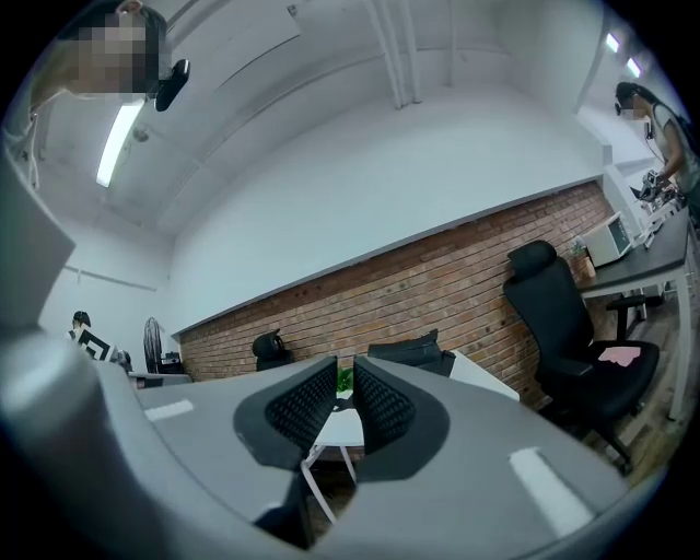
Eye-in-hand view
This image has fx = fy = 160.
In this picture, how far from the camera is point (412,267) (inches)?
37.9

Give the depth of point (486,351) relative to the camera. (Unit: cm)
72.0

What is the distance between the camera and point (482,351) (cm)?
72.7

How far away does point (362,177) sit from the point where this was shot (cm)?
106.2

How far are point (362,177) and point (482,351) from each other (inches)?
52.6

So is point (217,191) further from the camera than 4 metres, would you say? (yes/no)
no

